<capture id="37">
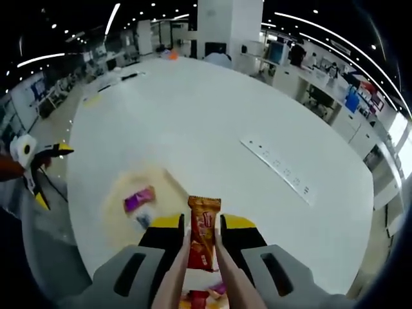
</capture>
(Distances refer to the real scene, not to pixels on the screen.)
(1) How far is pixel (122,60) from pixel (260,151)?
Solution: Roughly 228.0 inches
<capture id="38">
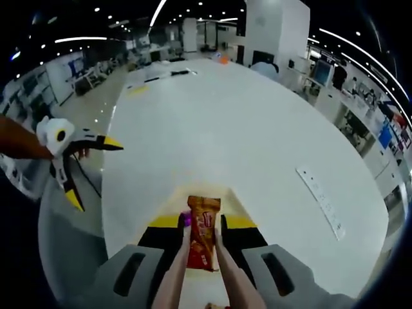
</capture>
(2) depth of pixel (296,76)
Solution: Roughly 75.1 inches
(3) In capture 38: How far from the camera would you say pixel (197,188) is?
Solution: Roughly 11.9 inches
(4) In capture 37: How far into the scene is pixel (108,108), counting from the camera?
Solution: Roughly 21.7 inches
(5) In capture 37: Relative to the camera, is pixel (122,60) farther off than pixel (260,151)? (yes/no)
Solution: Yes
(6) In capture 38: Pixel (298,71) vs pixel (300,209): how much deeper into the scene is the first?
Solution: Roughly 52.0 inches
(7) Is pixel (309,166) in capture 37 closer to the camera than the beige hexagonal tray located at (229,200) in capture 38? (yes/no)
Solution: No
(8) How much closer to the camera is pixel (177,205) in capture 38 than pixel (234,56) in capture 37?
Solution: 72.4 inches
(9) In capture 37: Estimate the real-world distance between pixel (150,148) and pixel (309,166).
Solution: Roughly 20.5 inches
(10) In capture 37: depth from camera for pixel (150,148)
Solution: Roughly 15.2 inches
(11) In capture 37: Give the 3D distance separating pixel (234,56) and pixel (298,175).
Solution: Roughly 106.8 inches
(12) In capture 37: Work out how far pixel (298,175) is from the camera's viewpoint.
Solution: Roughly 13.3 inches
